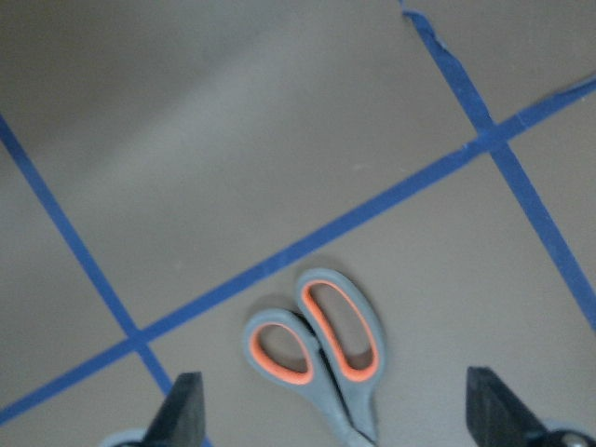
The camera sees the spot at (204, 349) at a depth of 27 centimeters.
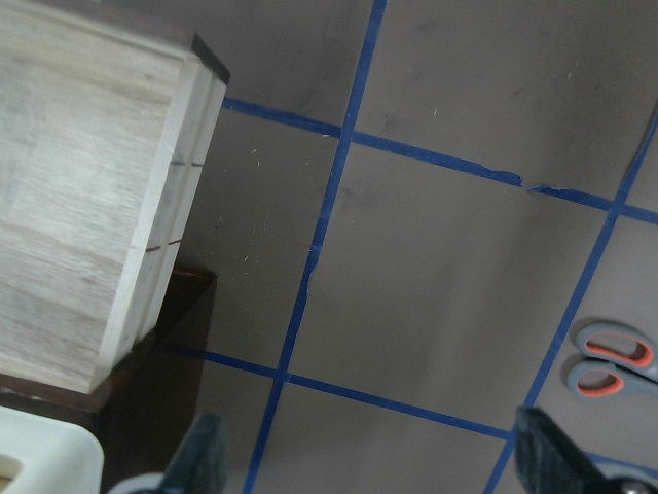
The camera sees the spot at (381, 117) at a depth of 39 centimeters.
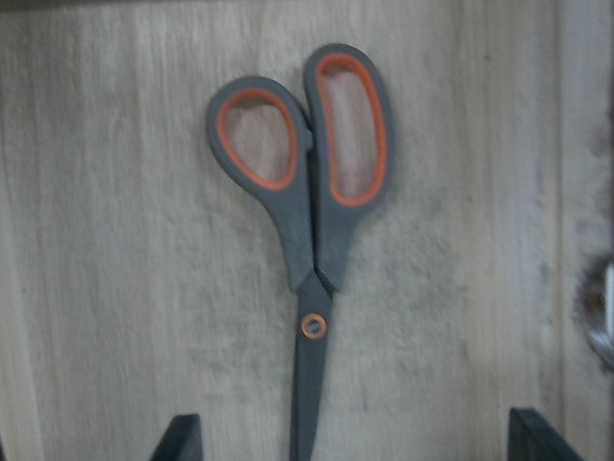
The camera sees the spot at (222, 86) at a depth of 21 centimeters.
